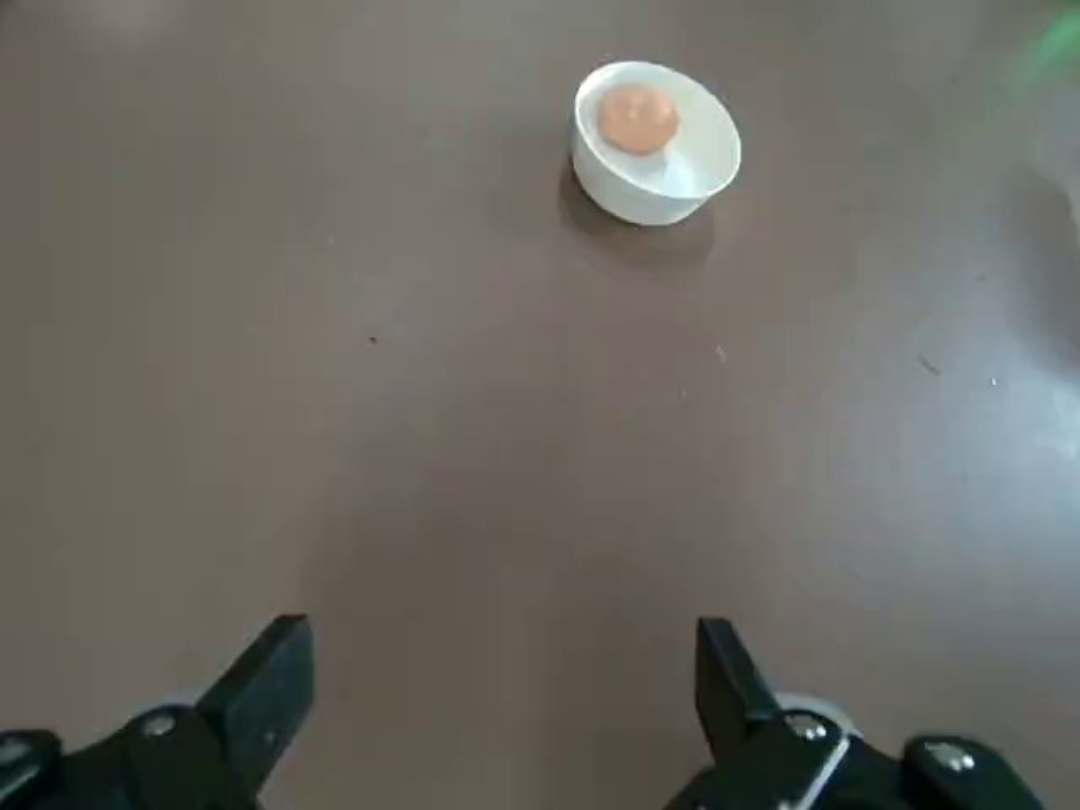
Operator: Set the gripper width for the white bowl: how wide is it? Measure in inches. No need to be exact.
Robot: 4in
